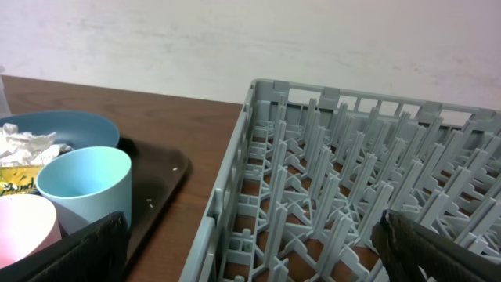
wrist view, how much up or down to line the jaws with the pink-white cup at 30,232?
=> Down 8.2 cm.
Left or right: where is the light blue cup at 84,181 relative to the jaws?
=> Left.
The pink-white cup at 30,232, left of the hand or right of it?
=> Left.
How much distance separates the camera from the pink-white cup at 30,232?
=> About 20.4 cm.
How much farther forward along the gripper's axis is the light blue cup at 84,181 than the fingertips?
=> About 14.8 cm.
